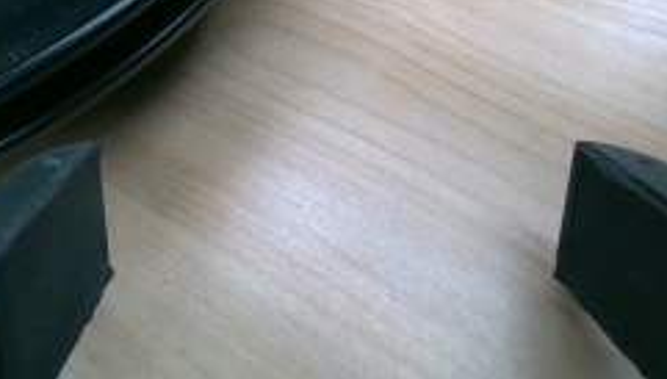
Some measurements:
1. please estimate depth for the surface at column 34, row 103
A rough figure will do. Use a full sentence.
The depth of the surface at column 34, row 103 is 10 cm.
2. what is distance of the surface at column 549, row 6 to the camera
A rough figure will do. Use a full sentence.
The distance from the camera to the surface at column 549, row 6 is 14 cm.
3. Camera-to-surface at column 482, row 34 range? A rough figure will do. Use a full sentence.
Relative to the camera, the surface at column 482, row 34 sits at a depth of 14 cm.
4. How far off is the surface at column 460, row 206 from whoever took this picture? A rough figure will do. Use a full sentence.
The distance from the camera to the surface at column 460, row 206 is 12 cm.
